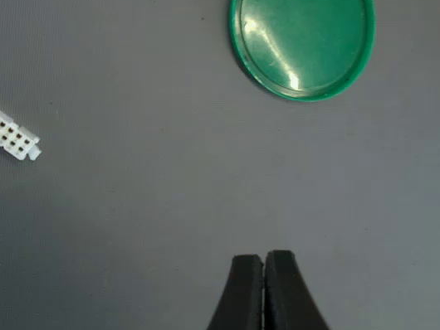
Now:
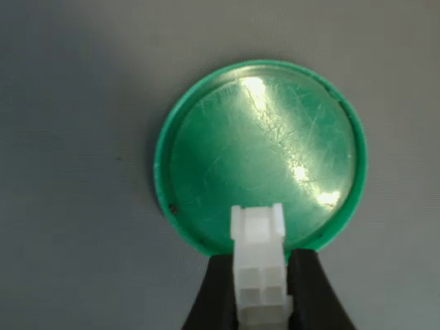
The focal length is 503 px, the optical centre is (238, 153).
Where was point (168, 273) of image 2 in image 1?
[246, 109]
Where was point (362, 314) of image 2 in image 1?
[383, 140]
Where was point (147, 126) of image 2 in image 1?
out of view
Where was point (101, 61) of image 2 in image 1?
out of view
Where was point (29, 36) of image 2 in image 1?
out of view
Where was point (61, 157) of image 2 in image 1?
[166, 13]
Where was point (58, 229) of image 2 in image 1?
[166, 72]
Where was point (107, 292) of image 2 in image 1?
[203, 126]
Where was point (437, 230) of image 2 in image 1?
[425, 72]
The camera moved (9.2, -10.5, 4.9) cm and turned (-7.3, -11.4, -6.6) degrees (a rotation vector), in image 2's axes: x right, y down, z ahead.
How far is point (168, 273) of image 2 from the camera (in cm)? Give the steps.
In image 1: (246, 109)
Lens distortion: small
With the camera's turn undone = (246, 109) rotated by (7.3, 11.4, 6.6) degrees = (358, 49)
Parallax in y = 49 - 273 = -224 px
Pixels from centre = 49 - 153 = -104 px
Depth = (focal length × move down - pixels from centre × move ahead) / parallax = (503 × (-10.5) - (-104) × 4.9) / (-224) = (-5281.5 - (-509.6)) / (-224) = -4771.9 / (-224) = 21.3 cm
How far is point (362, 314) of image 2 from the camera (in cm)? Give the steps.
In image 1: (383, 140)
Lens distortion: small
With the camera's turn undone = (383, 140) rotated by (7.3, 11.4, 6.6) degrees = (506, 96)
Parallax in y = 96 - 314 = -218 px
Pixels from centre = 96 - 153 = -57 px
Depth = (focal length × move down - pixels from centre × move ahead) / parallax = (503 × (-10.5) - (-57) × 4.9) / (-218) = (-5281.5 - (-279.3)) / (-218) = -5002.2 / (-218) = 22.9 cm
